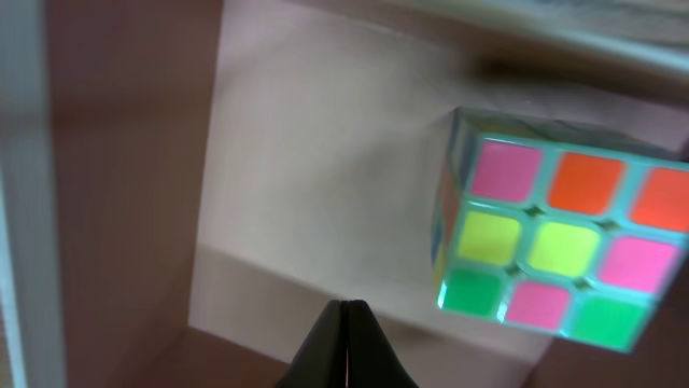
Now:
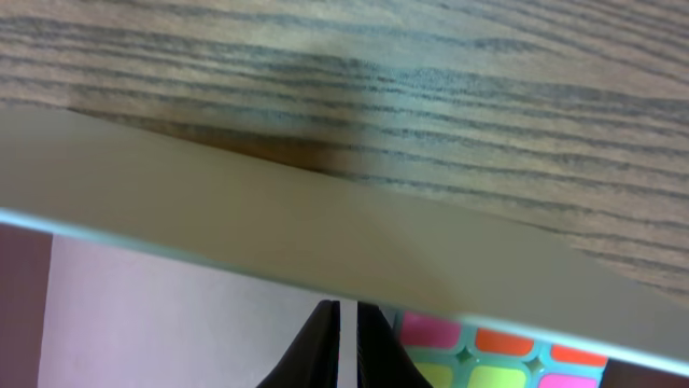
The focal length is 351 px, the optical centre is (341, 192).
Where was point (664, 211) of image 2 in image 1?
out of view
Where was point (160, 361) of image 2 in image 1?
[293, 222]
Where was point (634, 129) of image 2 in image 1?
out of view
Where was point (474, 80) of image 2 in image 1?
out of view
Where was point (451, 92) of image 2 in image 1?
out of view
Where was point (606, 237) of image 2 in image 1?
out of view
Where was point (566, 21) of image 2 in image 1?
out of view
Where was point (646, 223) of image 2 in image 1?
out of view
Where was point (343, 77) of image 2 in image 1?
out of view
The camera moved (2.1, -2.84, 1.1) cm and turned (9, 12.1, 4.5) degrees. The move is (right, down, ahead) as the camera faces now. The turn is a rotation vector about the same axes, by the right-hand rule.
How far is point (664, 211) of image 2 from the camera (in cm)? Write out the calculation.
Match in image 1: out of view, so can't triangulate
Depth by eye ≈ 14.1 cm
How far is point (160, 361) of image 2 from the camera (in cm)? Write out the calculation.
Match in image 1: (293, 222)
Lens distortion: small
Corrected for the turn = (293, 222) rotated by (-9, -12.1, -4.5) degrees = (216, 289)
Shift in y = 289 − 361 = -72 px
Pixels from centre = 289 − 192 = 97 px
Depth = (focal length × move down − pixels from centre × move ahead) ÷ shift = (351 × (-2.84) − 97 × 1.1) ÷ (-72) = (-996.84 − 106.7) ÷ (-72) = -1103.54 ÷ (-72) = 15.3 cm
